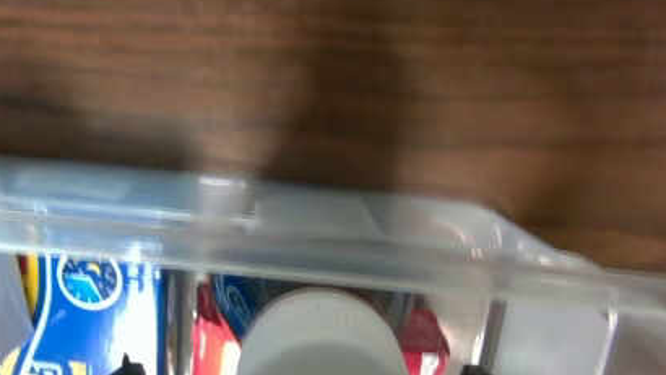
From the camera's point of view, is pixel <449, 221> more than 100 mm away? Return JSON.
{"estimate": true}

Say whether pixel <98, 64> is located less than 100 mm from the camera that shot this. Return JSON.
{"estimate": false}

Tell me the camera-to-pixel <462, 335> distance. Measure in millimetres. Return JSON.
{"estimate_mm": 209}

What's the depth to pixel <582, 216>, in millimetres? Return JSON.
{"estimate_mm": 203}

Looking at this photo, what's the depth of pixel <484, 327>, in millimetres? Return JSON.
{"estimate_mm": 208}

